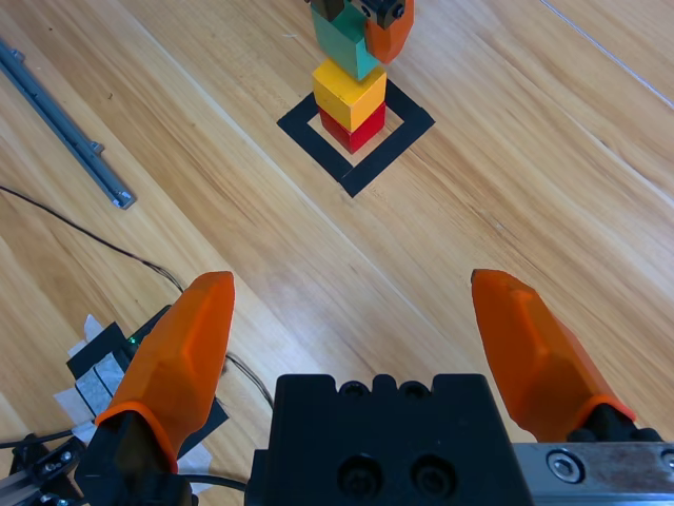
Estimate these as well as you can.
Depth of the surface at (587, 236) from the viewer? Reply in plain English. The surface at (587, 236) appears at a camera distance of 345 mm.
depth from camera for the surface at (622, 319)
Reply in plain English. Along the camera's viewing axis, the surface at (622, 319) is 334 mm out.
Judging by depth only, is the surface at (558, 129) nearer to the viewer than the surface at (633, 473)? no
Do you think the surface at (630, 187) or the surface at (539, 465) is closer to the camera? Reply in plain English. Of the surface at (630, 187) and the surface at (539, 465), the camera is closer to the surface at (539, 465).
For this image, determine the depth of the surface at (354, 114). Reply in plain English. The scene depth at the surface at (354, 114) is 308 mm.
